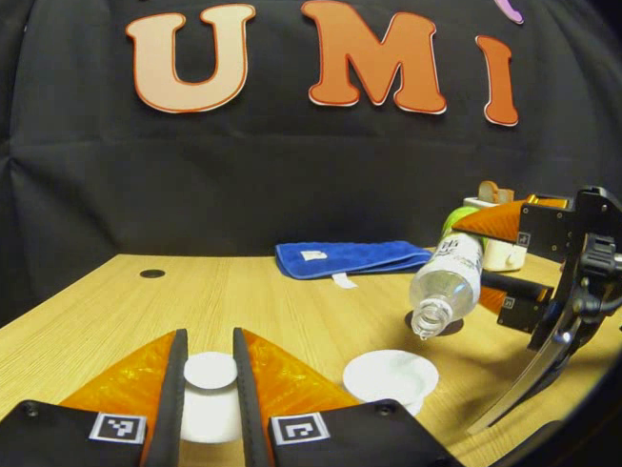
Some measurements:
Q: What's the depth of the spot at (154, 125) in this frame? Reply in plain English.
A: In this image, the depth of the spot at (154, 125) is roughly 0.56 m.
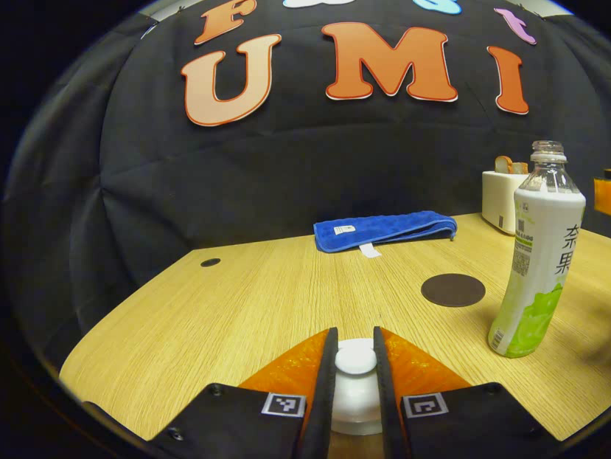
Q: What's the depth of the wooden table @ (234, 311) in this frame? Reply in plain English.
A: In this image, the depth of the wooden table @ (234, 311) is roughly 0.34 m.
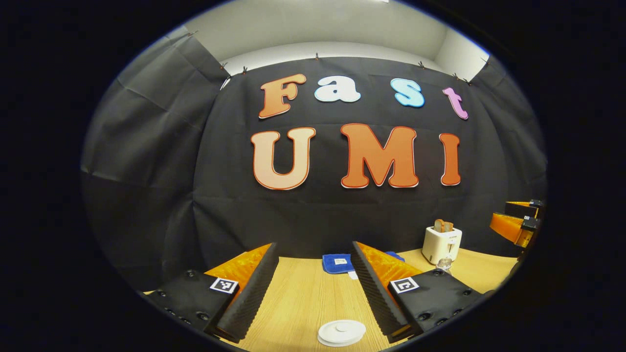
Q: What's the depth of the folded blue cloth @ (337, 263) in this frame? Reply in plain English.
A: In this image, the depth of the folded blue cloth @ (337, 263) is roughly 0.57 m.
